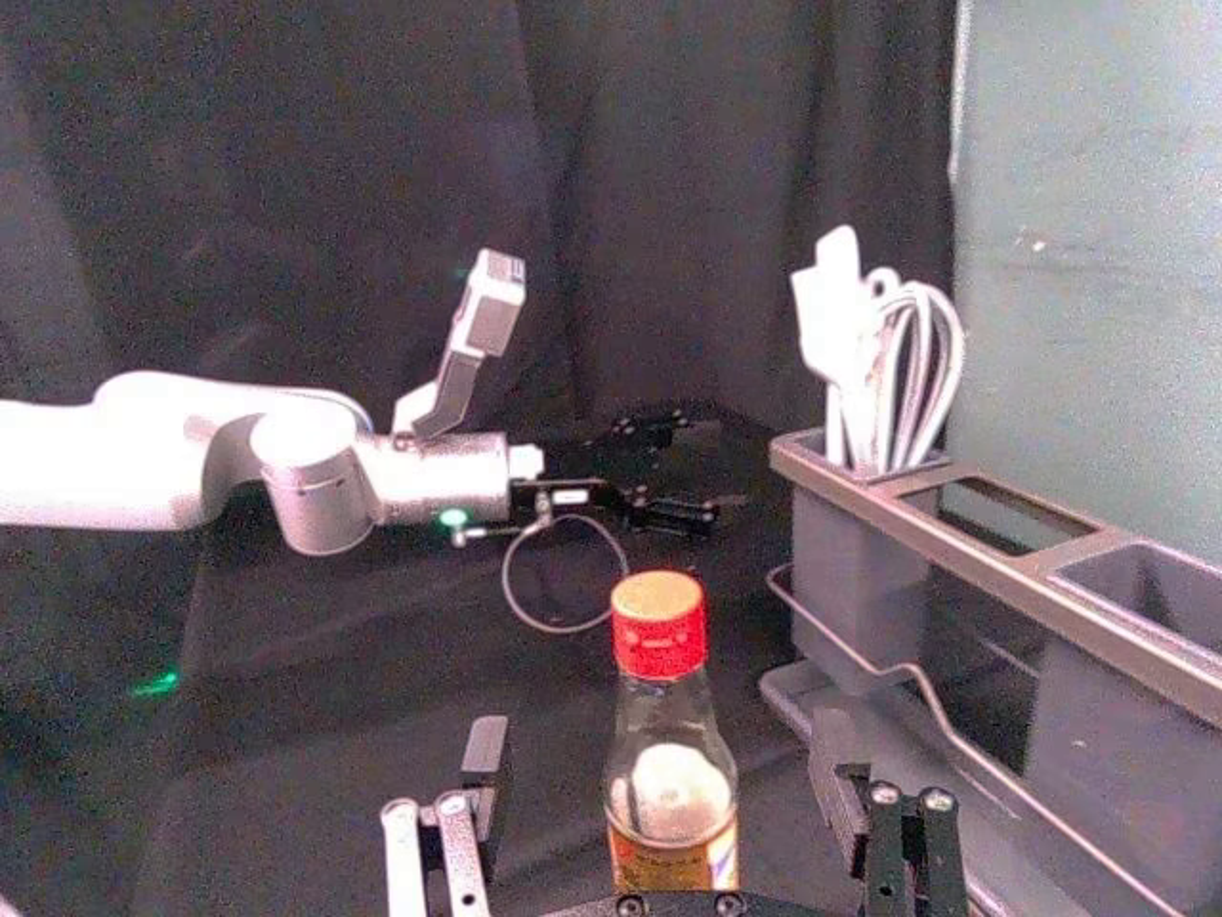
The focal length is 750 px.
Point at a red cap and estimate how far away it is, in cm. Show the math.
Location: (659, 602)
Edge pixels: (656, 571), (662, 678)
Size in the image = sqrt((662 - 656)**2 + (678 - 571)**2) = 107 px
Real size ~ 3.5 cm
Depth = focal length * real size / size in the image = 750 * 3.5 / 107 = 24.5 cm
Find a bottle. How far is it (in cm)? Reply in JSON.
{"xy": [673, 774], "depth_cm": 23.3}
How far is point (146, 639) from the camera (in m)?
0.852
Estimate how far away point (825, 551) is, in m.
0.370
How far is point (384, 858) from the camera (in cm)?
35.7
